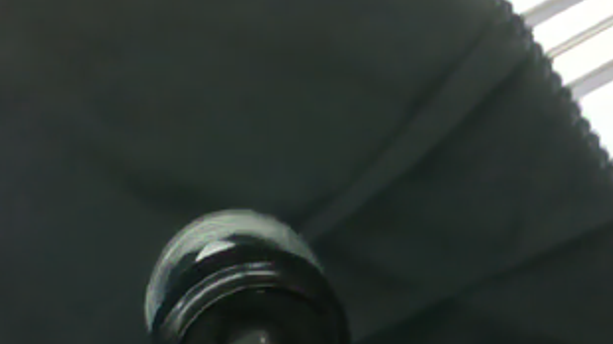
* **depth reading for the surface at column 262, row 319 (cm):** 22.7
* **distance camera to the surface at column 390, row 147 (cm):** 40.8
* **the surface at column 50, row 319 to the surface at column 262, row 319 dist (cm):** 19.2
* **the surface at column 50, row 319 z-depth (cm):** 38.8
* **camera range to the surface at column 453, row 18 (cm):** 42.1
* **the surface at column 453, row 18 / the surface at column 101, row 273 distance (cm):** 19.9
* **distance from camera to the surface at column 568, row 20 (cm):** 42.4
